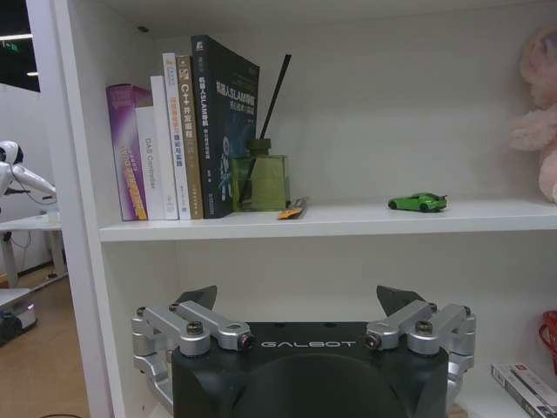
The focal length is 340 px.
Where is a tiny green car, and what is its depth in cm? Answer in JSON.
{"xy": [420, 202], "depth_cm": 46.5}
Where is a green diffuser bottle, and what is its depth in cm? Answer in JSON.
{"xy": [259, 174], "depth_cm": 55.0}
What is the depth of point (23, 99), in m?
3.76
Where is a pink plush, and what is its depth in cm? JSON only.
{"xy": [533, 131], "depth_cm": 51.3}
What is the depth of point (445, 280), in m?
0.67
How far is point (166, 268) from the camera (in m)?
0.68
